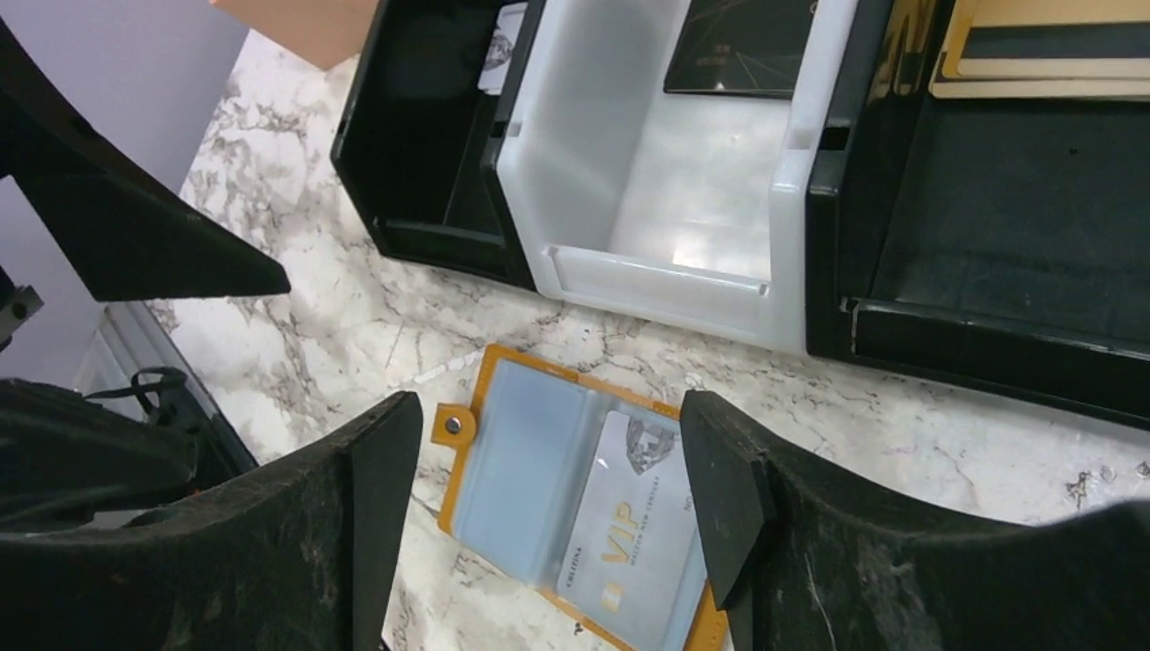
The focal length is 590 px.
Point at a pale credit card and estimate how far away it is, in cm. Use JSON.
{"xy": [624, 559], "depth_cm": 25.0}
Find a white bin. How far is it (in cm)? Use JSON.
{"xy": [652, 179], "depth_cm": 28.4}
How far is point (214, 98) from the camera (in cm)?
59.9
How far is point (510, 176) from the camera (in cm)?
23.1
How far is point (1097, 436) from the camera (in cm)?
18.0
